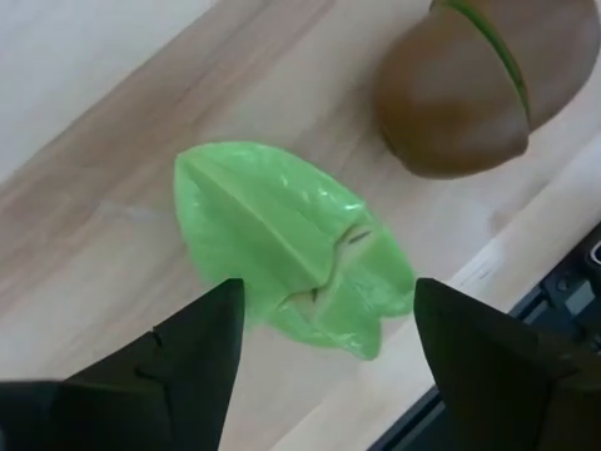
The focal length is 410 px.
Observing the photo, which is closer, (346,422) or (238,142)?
(238,142)

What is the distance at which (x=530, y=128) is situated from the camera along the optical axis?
0.113 metres

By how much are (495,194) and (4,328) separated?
7.22 inches

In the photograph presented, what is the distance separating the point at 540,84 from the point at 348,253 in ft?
0.219

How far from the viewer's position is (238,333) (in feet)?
0.318

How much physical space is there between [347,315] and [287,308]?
0.058ft

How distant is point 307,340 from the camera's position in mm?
123

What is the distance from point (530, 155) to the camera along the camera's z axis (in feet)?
0.569

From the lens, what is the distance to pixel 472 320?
79 millimetres

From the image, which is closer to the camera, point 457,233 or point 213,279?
point 213,279

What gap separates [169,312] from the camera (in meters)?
0.134

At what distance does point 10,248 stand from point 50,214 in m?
0.014

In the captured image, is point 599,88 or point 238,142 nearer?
point 238,142

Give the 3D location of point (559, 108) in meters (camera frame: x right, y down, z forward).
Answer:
(0.073, -0.033, 0.114)

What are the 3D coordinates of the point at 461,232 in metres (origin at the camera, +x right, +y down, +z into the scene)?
(0.068, 0.003, 0.171)

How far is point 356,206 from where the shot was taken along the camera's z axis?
0.117 metres

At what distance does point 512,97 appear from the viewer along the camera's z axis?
0.344 ft

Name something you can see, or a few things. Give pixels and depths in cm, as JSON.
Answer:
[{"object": "light green leafy toy", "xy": [292, 246], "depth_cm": 11.1}]
